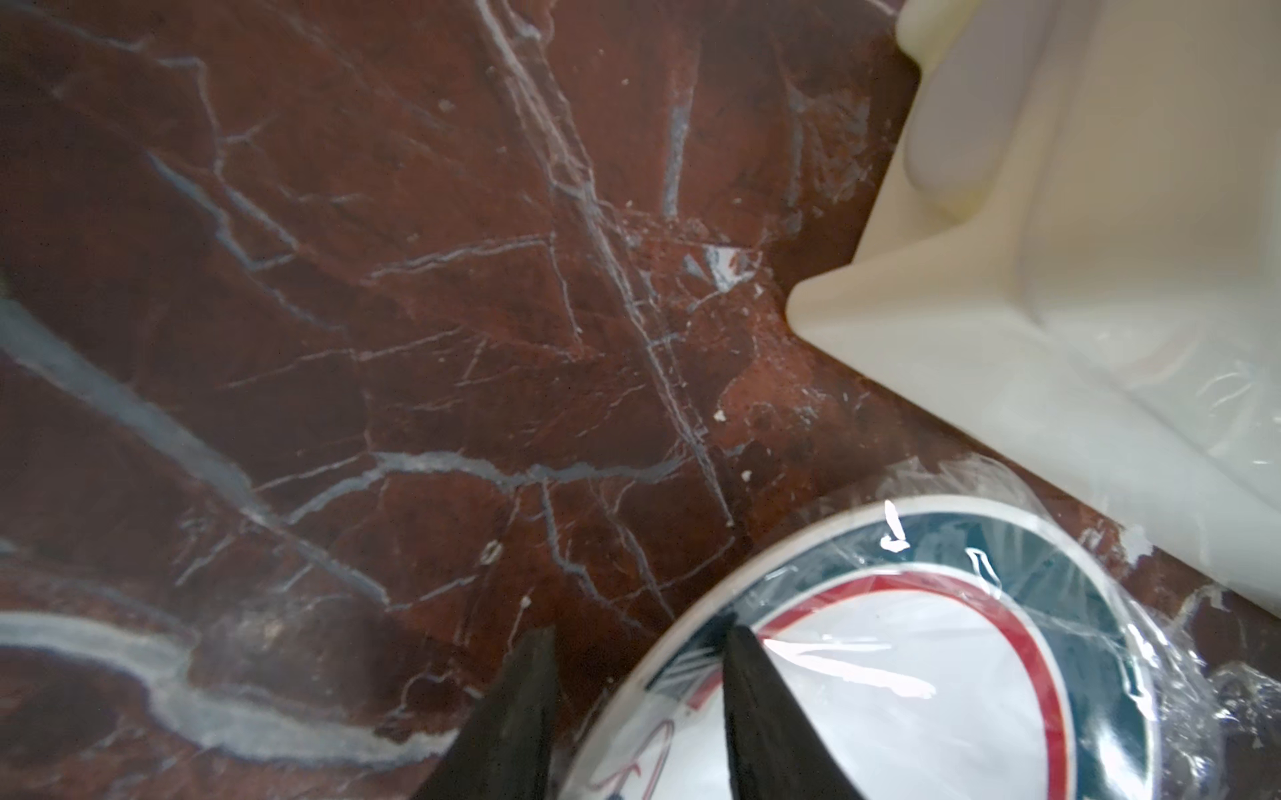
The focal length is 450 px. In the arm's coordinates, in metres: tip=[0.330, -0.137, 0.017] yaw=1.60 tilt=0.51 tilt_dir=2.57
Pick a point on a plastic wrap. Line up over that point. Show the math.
Plastic wrap: at (981, 673)
Spot straight below the gripper: (638, 651)
Offset right in the picture ≈ 0.091 m
Offset up in the picture ≈ -0.019 m
Picture right, in the arm's axes = (cos(yaw), sin(yaw)) = (cos(1.60), sin(1.60)) = (-0.029, 1.000)
Picture up, in the arm's axes = (-sin(yaw), cos(yaw)) = (-1.000, -0.029)
Move = offset right · picture right + offset up · picture up = 0.091 · (-0.029, 1.000) + (-0.019) · (-1.000, -0.029) = (0.016, 0.092) m
New position = tip + move = (0.330, -0.137) + (0.016, 0.092) = (0.346, -0.045) m
Distance to move = √(0.016² + 0.092²) = 0.093 m
Already lined up (within 0.02 m)? 0.093 ≥ 0.02, so no
